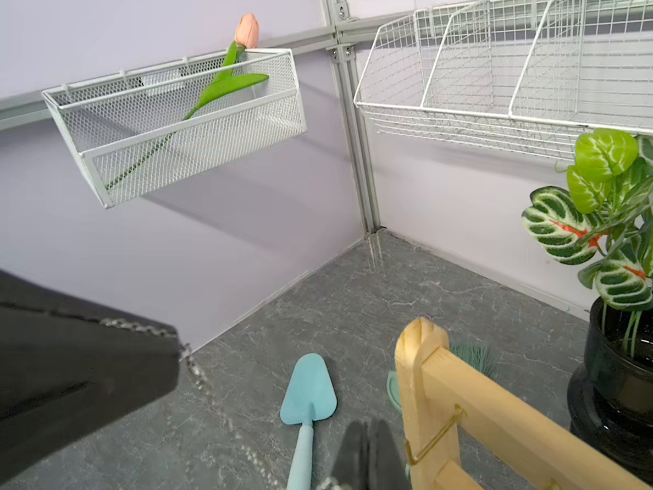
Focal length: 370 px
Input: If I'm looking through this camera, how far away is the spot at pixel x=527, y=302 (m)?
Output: I'd say 0.545 meters.
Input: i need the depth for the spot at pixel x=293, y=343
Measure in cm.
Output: Roughly 59.2 centimeters from the viewpoint.
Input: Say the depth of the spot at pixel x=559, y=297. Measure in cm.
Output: That's 52.4 centimeters.
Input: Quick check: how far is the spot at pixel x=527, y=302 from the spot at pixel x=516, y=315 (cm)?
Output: My estimate is 3.5 centimeters.
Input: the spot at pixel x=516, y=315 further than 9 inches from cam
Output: yes
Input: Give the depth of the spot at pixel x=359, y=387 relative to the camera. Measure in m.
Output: About 0.496 meters.
